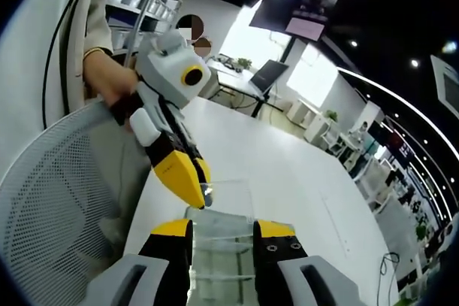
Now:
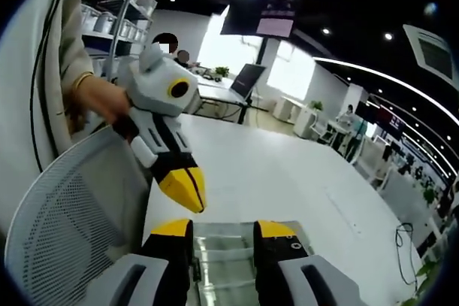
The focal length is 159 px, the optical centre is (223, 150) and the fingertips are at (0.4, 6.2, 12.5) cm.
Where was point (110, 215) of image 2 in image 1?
[107, 182]
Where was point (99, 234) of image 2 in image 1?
[94, 201]
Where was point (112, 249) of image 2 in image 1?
[106, 222]
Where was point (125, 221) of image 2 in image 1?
[122, 191]
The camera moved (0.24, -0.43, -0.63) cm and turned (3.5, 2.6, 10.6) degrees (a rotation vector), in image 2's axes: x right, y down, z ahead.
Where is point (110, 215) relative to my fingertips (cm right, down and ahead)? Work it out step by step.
Same point in image 1: (107, 182)
Lens distortion: too large to triangulate
Depth by eye ≈ 19.0 cm
Right of the camera ≈ -18.1 cm
Down from the camera ≈ 10.4 cm
Offset = (right, down, depth) − fingertips = (-18.1, 10.4, 19.0) − (0.4, 6.2, 12.5) = (-18.5, 4.2, 6.5) cm
Between the fingers? no
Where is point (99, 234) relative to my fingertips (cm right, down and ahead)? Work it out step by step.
Same point in image 1: (94, 201)
Lens distortion: too large to triangulate
Depth by eye ≈ 15.4 cm
Right of the camera ≈ -18.1 cm
Down from the camera ≈ 12.2 cm
Offset = (right, down, depth) − fingertips = (-18.1, 12.2, 15.4) − (0.4, 6.2, 12.5) = (-18.5, 6.0, 2.9) cm
Between the fingers? no
